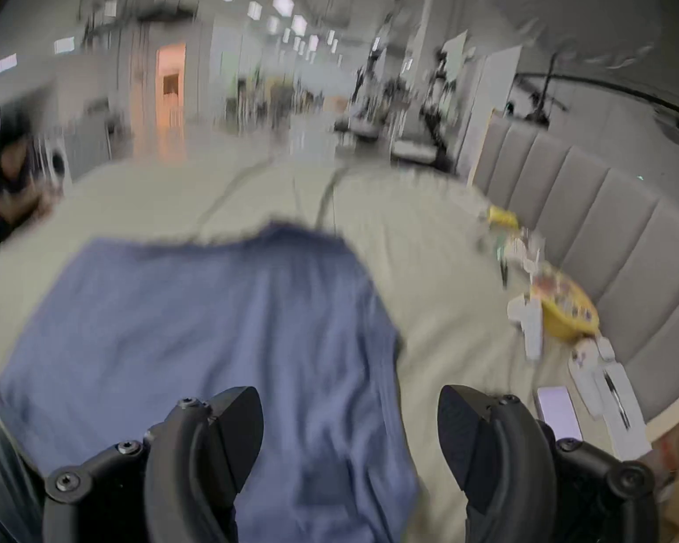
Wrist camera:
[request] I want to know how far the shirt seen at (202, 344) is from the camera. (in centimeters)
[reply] Roughly 29.7 centimeters
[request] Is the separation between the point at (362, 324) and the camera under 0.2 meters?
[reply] No
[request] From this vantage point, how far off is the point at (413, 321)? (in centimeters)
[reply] Roughly 36.8 centimeters
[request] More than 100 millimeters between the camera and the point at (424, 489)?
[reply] Yes
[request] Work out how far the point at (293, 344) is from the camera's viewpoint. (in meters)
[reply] Roughly 0.318 meters
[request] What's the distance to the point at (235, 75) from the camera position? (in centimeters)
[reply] Roughly 470.4 centimeters
